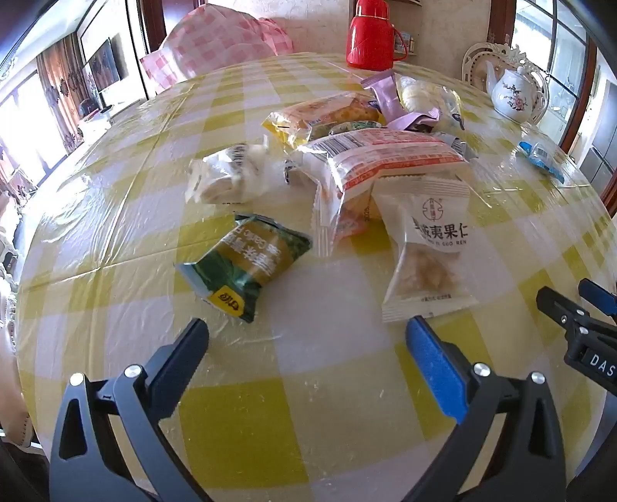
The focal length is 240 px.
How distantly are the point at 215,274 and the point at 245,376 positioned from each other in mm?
54

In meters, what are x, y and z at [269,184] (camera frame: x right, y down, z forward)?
(-0.030, -0.055, 0.181)

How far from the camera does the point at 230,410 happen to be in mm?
91

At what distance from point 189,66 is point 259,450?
4.079 feet

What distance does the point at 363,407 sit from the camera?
0.092 m

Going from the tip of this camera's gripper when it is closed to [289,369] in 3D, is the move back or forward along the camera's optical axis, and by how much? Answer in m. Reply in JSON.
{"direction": "back", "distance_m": 0.027}

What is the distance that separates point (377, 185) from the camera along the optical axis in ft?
0.375

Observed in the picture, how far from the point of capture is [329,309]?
0.400 feet

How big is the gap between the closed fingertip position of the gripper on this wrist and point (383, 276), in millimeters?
49

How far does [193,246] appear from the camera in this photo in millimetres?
147

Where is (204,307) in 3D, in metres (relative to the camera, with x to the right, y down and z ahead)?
(-0.058, 0.030, 0.122)

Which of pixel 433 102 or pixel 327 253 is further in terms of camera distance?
pixel 433 102

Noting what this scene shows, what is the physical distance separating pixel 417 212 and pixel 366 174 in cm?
3.3

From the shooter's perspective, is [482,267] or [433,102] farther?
[433,102]

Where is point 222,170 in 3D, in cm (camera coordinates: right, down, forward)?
(-6.0, -5.9, 15.3)

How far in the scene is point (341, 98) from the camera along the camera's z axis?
0.204 m

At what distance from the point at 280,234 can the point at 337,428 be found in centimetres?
10.1

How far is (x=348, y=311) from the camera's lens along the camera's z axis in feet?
0.396

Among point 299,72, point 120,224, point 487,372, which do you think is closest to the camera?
point 487,372

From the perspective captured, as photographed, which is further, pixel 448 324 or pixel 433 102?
pixel 433 102

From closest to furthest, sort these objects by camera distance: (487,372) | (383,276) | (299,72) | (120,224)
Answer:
(487,372), (383,276), (120,224), (299,72)

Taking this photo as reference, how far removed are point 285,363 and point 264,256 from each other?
0.176 ft

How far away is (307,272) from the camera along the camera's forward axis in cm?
13.5

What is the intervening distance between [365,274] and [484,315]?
0.083m

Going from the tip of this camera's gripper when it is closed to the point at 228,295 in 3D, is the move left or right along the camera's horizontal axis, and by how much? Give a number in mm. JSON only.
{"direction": "left", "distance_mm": 39}

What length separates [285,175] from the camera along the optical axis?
0.185 m

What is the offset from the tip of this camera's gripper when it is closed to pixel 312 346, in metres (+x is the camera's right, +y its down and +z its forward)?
(0.003, 0.011, -0.020)
